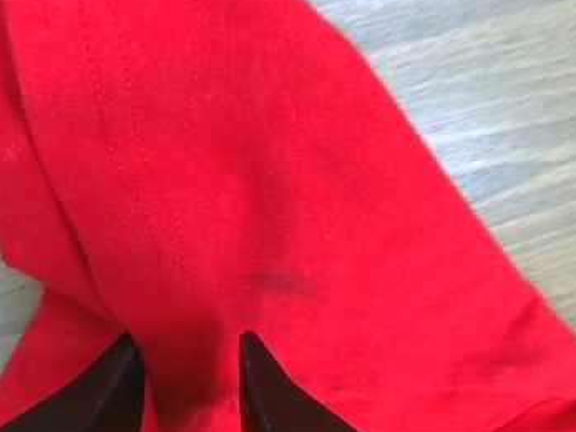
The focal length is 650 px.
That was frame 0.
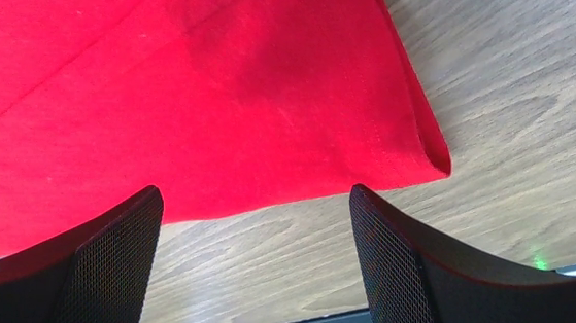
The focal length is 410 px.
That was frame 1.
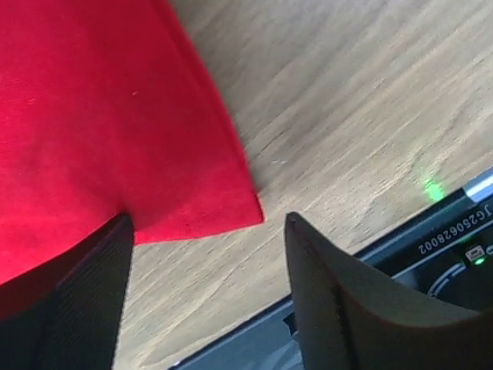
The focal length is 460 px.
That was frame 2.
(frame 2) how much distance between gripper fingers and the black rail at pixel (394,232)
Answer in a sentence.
The black rail at pixel (394,232) is 0.09 meters away.
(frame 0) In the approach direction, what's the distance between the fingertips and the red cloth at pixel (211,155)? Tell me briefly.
0.03 meters forward.
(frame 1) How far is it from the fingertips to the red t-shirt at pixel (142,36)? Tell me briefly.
Approximately 0.08 meters.
